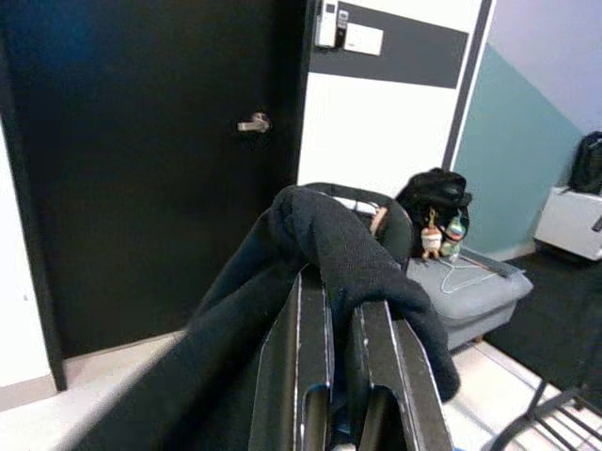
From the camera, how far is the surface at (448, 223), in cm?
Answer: 140.1 cm.
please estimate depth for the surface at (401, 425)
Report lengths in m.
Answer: 0.069 m.
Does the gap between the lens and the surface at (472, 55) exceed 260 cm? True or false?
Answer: False.
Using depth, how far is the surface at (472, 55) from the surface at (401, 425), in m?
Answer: 1.716 m.
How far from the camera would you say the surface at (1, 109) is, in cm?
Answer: 83.1 cm.
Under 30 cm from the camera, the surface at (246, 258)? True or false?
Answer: True.
